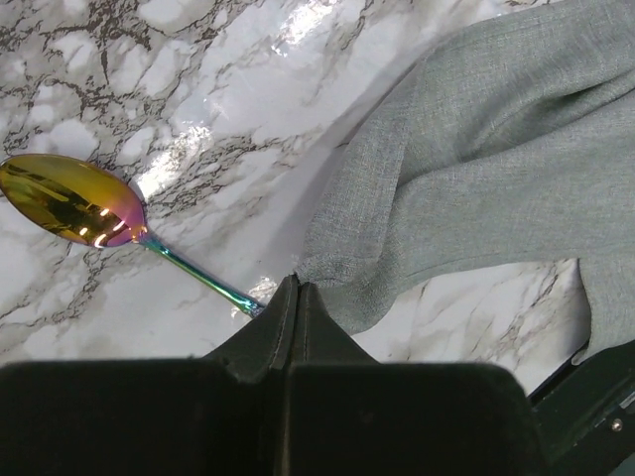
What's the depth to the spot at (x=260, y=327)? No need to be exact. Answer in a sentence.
The z-distance from the camera to the spot at (x=260, y=327) is 97 mm.
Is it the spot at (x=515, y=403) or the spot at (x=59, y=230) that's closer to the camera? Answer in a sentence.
Weighing the spot at (x=515, y=403) against the spot at (x=59, y=230) for camera distance, the nearer is the spot at (x=515, y=403).
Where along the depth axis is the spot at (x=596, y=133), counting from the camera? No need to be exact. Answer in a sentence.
In this image, the depth of the spot at (x=596, y=133) is roughly 217 mm.
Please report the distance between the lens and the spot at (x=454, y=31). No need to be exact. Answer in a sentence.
The camera sees the spot at (x=454, y=31) at a depth of 222 mm.
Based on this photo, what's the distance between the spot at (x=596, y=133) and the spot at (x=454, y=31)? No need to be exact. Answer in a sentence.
From the spot at (x=596, y=133) to the spot at (x=454, y=31) it is 99 mm.
